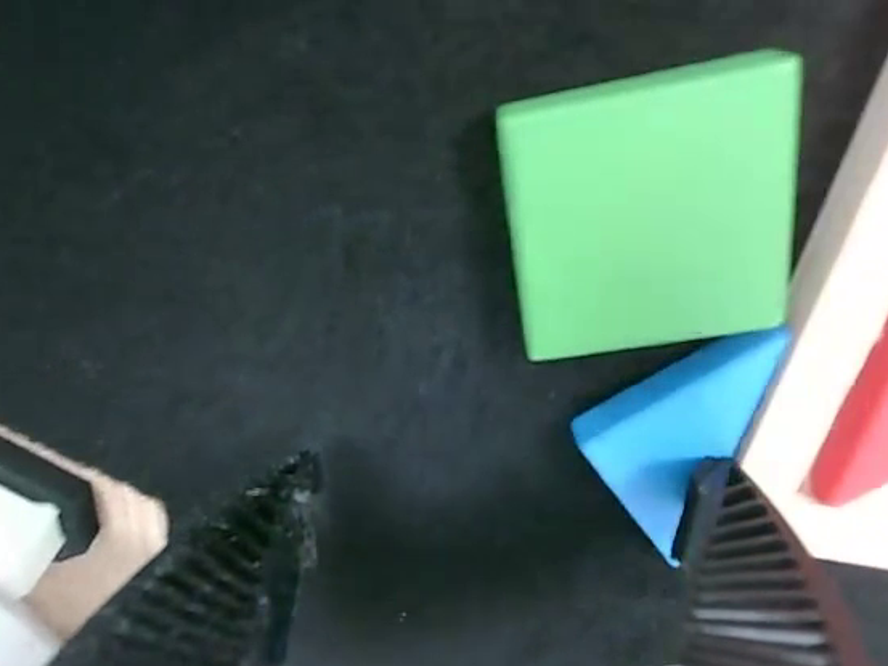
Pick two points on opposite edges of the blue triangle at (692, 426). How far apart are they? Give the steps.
Actual size ≈ 2.0 cm
Edges: (623, 390), (737, 450)
Size in the image = √((737 − 623)² + (450 − 390)²) = 129 px
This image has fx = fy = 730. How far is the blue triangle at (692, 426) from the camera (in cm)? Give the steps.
Depth = focal length × actual size ÷ size in the image = 730 × 2.0 ÷ 129 = 11.3 cm
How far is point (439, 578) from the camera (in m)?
0.146
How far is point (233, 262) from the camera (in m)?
0.115
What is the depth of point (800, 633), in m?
0.083
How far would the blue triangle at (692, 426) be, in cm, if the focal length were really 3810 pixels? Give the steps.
Depth = focal length × actual size ÷ size in the image = 3810 × 2.0 ÷ 129 = 59.1 cm
